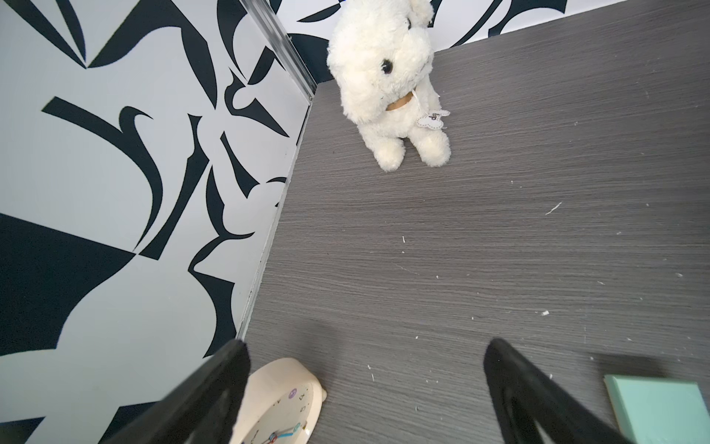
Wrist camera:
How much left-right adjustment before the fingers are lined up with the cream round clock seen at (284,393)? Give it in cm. 7.6 cm left
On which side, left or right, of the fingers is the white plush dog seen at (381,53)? right
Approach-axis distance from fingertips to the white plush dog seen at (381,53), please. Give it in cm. approximately 23.2 cm
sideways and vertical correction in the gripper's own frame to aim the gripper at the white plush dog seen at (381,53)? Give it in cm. 1.9 cm right; 11.0 cm up
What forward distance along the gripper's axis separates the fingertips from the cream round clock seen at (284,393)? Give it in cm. approximately 8.1 cm
